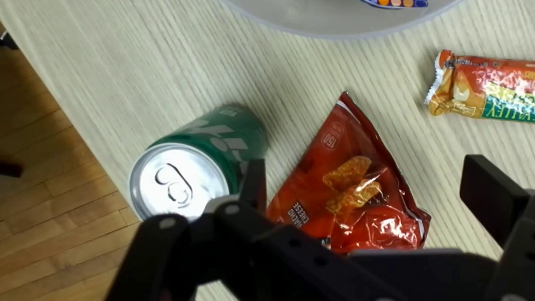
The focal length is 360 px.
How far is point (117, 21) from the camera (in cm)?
27.3
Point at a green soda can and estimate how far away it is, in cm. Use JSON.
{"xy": [222, 138], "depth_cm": 20.3}
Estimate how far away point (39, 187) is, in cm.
115.4
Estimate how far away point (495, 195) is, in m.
0.132
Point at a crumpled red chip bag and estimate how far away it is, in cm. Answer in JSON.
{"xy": [347, 189], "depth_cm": 22.4}
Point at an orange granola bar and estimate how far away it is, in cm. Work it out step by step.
Position in the image: (521, 94)
Edges: (517, 121), (526, 61)
Apparent span = √((526 - 517)² + (121 - 61)²) = 61 px
True span ≈ 3.9 cm
Distance from the camera = focal length × true span / apparent span = 360 × 3.9 / 61 = 23.0 cm
